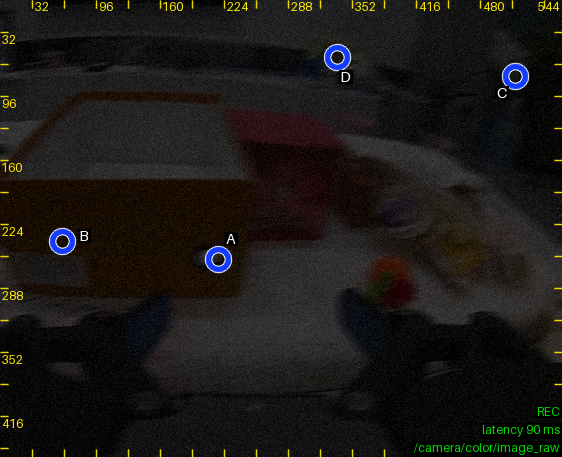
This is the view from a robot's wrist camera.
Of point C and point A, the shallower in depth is point A.
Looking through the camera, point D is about 1951 mm away.
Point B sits 251 mm from the camera.
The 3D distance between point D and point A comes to 1984 mm.
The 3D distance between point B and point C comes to 3021 mm.
